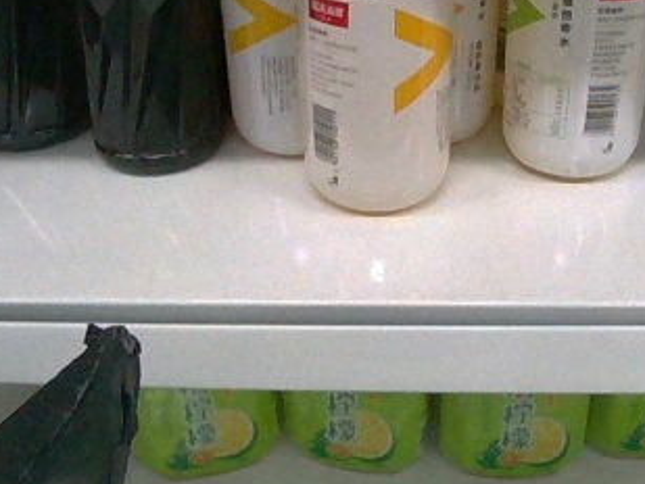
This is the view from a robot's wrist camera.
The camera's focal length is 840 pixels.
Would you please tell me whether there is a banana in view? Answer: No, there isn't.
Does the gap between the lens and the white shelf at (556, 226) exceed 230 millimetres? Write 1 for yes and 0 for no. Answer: 1
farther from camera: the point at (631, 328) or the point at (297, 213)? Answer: the point at (297, 213)
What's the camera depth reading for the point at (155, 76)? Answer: 378 millimetres
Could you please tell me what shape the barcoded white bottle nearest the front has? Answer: It is roughly cylindrical with a rounded bottom edge.
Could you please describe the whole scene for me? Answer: The photo shows white shelving stocked with bottled drinks. Dark bottles and white bottles with yellow or green markings stand on the upper level, while green packages with lemon pictures sit below. A dark, rough-looking gripper finger reaches in from the lower left.
